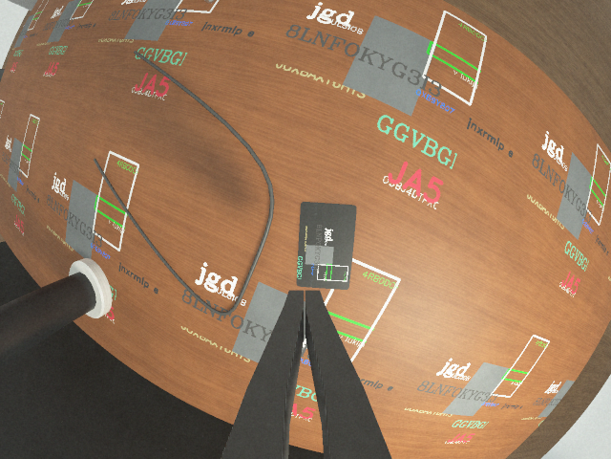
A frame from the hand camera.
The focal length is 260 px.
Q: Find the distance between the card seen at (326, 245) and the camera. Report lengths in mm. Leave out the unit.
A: 248
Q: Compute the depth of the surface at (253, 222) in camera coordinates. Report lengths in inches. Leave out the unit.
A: 9.9
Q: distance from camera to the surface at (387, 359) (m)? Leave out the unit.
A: 0.265
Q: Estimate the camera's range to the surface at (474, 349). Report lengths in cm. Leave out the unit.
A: 25.6
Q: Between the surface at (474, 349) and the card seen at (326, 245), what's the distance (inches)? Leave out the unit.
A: 9.6
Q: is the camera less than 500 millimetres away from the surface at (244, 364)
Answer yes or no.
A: yes
